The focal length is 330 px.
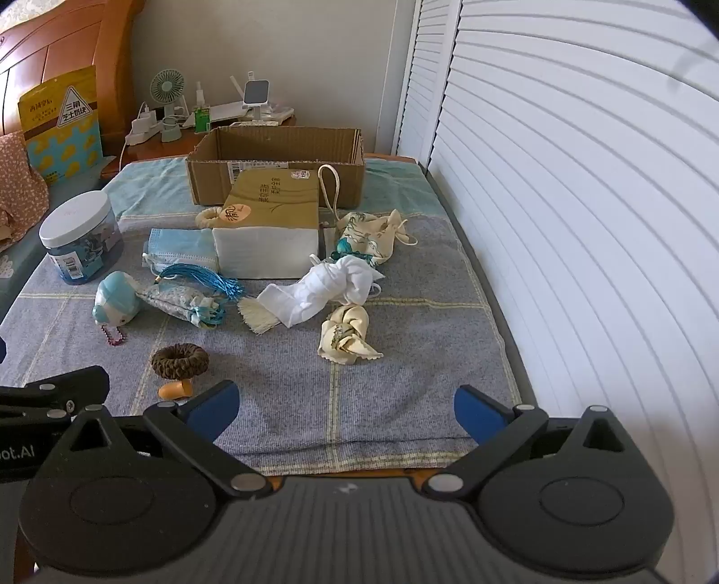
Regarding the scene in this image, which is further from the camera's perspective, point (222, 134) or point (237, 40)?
point (237, 40)

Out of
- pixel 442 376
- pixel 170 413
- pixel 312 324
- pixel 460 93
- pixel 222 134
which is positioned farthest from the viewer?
pixel 222 134

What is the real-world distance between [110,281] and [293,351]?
17.6 cm

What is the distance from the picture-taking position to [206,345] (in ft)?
0.852

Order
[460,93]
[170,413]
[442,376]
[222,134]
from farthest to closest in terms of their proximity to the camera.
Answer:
[222,134] → [460,93] → [442,376] → [170,413]

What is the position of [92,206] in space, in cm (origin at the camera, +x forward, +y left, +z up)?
(28.4, 28.7, 11.7)

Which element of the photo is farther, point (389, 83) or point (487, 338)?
point (389, 83)

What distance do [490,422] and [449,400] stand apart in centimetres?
14.9

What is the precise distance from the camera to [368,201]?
0.432m

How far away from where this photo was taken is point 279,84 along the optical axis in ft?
2.862

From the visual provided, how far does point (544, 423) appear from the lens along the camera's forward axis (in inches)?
2.92

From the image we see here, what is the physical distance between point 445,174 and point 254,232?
34.9cm

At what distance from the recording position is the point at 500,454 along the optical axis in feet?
0.205

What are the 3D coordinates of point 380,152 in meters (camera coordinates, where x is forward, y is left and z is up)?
(1.056, -0.115, 0.538)

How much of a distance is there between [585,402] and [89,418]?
276mm

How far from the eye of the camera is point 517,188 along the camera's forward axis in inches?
11.49

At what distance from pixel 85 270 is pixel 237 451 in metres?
0.277

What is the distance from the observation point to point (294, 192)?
320 millimetres

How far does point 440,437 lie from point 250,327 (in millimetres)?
171

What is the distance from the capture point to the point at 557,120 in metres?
0.212

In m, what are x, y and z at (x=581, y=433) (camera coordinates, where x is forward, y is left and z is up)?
(0.066, -0.060, -0.032)

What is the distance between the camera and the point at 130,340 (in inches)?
10.07

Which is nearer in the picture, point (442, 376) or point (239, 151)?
point (442, 376)
